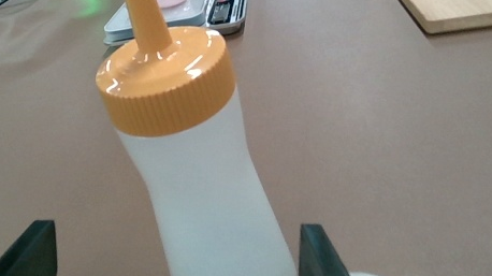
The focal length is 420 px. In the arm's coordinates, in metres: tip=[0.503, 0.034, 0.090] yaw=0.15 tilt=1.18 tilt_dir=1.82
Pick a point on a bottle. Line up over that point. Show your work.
Bottle: at (167, 86)
Where the gripper would land: below the picture
Offset right in the picture ≈ 0.012 m
Offset up in the picture ≈ 0.009 m
Picture right, in the arm's axes = (cos(yaw), sin(yaw)) = (cos(0.15), sin(0.15)) = (0.989, 0.149)
Picture up, in the arm's axes = (-sin(yaw), cos(yaw)) = (-0.149, 0.989)
Move = offset right * picture right + offset up * picture up = 0.012 * (0.989, 0.149) + 0.009 * (-0.149, 0.989) = (0.011, 0.011) m
New position = tip + move = (0.503, 0.034) + (0.011, 0.011) = (0.514, 0.045) m
Length of the move = sqrt(0.011^2 + 0.011^2) = 0.016 m
Lined up before the move (within 0.02 m)? 0.016 < 0.02, so yes
